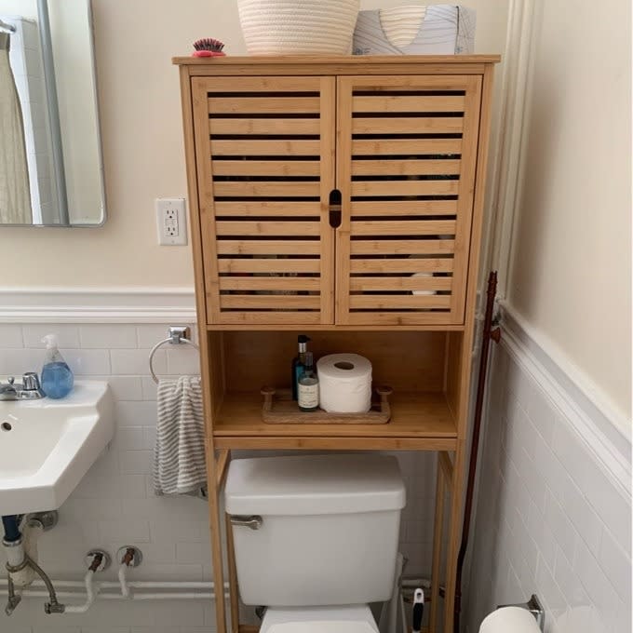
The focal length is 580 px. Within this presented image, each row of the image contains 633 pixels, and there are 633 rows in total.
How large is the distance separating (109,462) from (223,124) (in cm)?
104

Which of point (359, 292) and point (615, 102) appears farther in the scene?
point (359, 292)

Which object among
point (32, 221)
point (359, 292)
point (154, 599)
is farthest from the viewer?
point (154, 599)

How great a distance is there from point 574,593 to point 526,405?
0.39m

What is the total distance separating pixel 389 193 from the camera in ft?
3.79

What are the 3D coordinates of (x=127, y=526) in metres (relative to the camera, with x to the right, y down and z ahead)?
(-0.56, 0.62, 1.73)

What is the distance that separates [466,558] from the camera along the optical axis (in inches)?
68.2

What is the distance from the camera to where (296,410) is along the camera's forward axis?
1397mm

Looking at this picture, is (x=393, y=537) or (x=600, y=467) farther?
(x=393, y=537)

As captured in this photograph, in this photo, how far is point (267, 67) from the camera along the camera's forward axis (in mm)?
1093

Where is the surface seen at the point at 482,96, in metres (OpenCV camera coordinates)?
(0.31, -0.42, 1.10)

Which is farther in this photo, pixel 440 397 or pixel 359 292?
pixel 440 397

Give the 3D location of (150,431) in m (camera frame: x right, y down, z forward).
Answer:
(-0.47, 0.32, 1.64)

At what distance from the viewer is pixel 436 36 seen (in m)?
1.15

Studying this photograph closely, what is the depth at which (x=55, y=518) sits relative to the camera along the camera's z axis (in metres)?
1.70

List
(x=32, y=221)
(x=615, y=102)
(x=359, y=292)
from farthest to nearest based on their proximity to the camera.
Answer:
(x=32, y=221) → (x=359, y=292) → (x=615, y=102)

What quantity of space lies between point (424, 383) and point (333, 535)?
45cm

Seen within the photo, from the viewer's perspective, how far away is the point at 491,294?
1.38m

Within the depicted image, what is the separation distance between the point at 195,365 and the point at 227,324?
0.37 m

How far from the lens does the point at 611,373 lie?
89 centimetres

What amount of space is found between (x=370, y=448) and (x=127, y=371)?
0.71 m

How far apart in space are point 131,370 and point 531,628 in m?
1.12

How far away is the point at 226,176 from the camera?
116 cm
